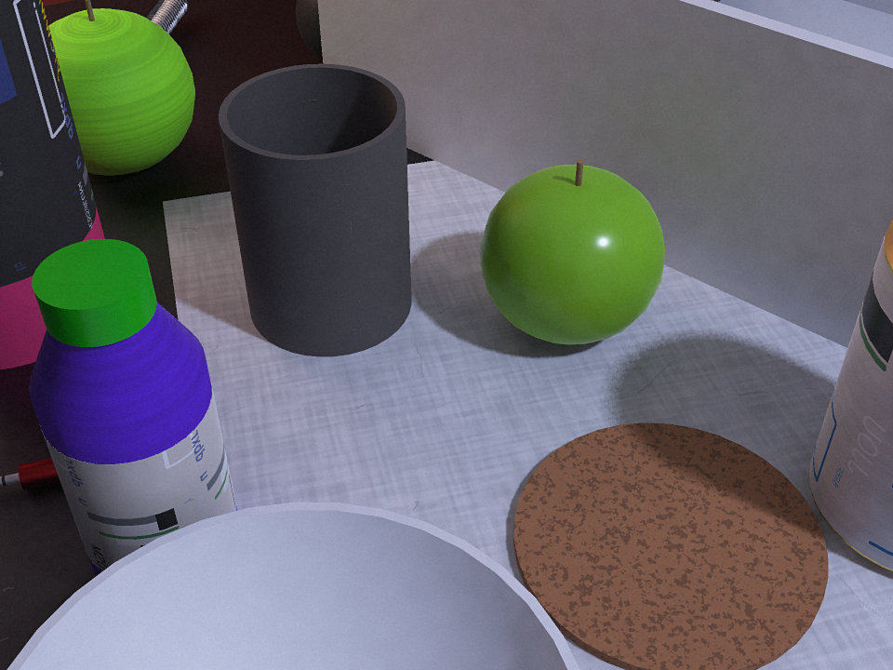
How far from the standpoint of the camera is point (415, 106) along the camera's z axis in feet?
1.756

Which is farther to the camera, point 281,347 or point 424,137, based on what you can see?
point 424,137

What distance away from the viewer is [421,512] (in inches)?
15.00

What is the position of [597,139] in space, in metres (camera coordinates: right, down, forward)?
(0.065, -0.084, 0.470)

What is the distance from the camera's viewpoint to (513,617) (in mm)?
302

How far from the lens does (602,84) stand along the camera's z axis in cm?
45.3

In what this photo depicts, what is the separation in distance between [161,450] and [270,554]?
0.153 feet

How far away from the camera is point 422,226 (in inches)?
19.90

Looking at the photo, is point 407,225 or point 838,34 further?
point 838,34

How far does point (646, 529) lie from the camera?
37.0 cm

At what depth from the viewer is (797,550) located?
363 millimetres

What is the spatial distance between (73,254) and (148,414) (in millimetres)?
48

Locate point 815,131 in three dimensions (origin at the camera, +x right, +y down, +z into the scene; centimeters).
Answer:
(13.5, -7.5, 40.1)

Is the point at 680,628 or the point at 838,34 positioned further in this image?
the point at 838,34

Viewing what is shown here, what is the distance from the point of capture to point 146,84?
49.5 cm

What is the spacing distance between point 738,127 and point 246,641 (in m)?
0.261

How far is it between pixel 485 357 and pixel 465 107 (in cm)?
13.7
